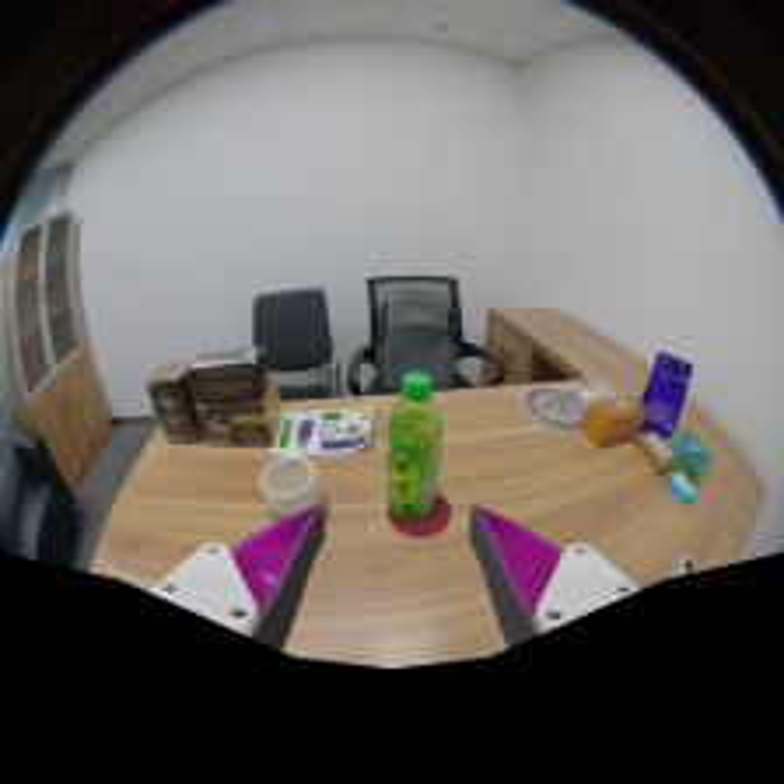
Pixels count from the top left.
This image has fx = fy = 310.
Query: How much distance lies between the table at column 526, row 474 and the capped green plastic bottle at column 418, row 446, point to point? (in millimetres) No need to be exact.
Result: roughly 243 millimetres
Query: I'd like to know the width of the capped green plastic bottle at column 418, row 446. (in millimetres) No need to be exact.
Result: 55 millimetres or so.
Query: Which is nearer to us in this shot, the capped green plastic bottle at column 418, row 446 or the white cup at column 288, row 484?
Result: That would be the capped green plastic bottle.
